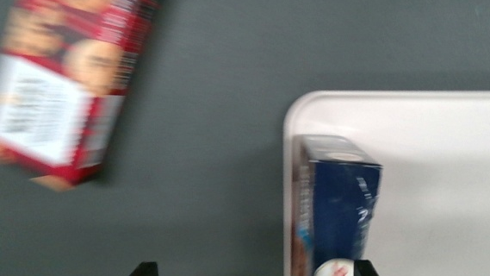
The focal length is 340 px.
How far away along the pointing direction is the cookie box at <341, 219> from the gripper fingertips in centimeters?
1.2cm

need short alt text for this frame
Blurry overhead view of packaged goods and a white tray

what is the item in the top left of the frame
red box with round brown food pictured on it

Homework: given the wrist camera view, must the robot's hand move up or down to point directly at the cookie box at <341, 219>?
Up

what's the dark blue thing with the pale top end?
It's a small box, too blurry to read the label.

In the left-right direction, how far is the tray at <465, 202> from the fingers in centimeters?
Right 18.4cm

